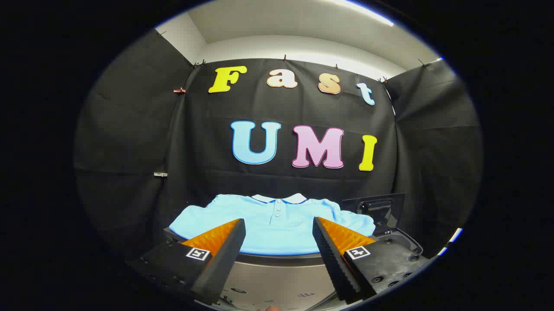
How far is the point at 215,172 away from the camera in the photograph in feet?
2.886

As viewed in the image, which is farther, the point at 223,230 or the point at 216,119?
the point at 216,119

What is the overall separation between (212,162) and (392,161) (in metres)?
1.423

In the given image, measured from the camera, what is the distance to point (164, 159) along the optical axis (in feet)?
2.724

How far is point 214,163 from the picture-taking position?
0.881 meters

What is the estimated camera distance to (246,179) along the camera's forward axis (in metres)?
0.890

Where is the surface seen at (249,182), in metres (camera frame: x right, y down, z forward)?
(-0.193, 0.153, 0.890)

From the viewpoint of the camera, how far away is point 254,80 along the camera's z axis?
36.19 inches

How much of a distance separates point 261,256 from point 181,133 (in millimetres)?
1083

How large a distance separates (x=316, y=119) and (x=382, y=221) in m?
0.827

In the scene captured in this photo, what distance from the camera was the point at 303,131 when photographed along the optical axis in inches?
36.28

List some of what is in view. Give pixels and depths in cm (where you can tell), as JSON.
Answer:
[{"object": "dark lid", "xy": [381, 208], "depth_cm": 46.3}, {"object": "washing machine", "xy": [401, 239]}, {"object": "light blue polo shirt", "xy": [277, 224]}]

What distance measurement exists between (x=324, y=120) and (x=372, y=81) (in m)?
0.873

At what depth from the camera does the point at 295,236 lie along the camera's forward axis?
0.210 meters

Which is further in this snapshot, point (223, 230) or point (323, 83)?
point (323, 83)

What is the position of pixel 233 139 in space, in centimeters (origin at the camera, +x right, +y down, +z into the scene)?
(-30.9, -16.7, 89.2)

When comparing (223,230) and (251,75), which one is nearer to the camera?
(223,230)

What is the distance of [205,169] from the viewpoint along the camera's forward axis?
876 millimetres
